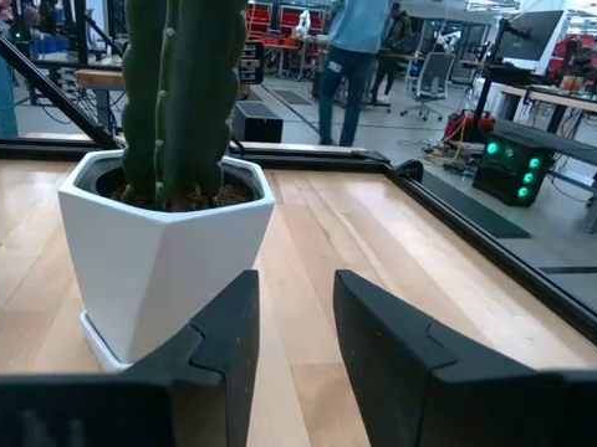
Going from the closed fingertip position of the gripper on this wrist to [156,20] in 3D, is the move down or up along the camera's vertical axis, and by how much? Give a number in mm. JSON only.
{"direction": "up", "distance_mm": 127}

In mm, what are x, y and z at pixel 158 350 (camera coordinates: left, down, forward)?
(23, 20, 63)

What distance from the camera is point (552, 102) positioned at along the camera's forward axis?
129.13 inches

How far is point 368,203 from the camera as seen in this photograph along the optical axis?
25.90 inches

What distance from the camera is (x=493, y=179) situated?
11.925ft

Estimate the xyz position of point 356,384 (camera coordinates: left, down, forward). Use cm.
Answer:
(-1.3, 3.6, 9.1)

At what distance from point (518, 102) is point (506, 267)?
380.6 cm

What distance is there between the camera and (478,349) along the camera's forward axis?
0.227 feet

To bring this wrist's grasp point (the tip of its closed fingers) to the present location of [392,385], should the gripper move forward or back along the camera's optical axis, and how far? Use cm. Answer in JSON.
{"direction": "back", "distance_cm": 3.6}

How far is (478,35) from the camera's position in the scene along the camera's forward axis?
200.29 inches

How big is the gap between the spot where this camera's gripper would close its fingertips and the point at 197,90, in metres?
0.155

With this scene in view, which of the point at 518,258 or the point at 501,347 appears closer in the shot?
the point at 501,347

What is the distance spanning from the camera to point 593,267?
2.588 metres

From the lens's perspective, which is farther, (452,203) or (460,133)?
(460,133)

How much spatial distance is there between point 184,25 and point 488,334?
1.180 ft

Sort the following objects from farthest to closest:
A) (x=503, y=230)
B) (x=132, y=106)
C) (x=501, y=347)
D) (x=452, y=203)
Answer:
(x=452, y=203), (x=503, y=230), (x=501, y=347), (x=132, y=106)

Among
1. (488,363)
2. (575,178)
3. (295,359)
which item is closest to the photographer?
(488,363)

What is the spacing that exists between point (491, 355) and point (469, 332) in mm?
349

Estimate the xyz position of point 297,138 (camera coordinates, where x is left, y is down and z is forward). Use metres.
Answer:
(0.016, -0.824, 3.899)

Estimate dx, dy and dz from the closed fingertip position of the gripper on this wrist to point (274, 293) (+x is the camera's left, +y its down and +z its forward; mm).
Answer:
(26, 51, 286)

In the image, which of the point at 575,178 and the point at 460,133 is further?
the point at 460,133

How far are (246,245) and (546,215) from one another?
3658mm

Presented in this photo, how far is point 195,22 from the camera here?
20.1 centimetres

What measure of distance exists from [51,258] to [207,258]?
0.258m

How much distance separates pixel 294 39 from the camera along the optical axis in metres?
5.169

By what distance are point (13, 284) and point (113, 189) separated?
17.1cm

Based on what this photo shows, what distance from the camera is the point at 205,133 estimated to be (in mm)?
238
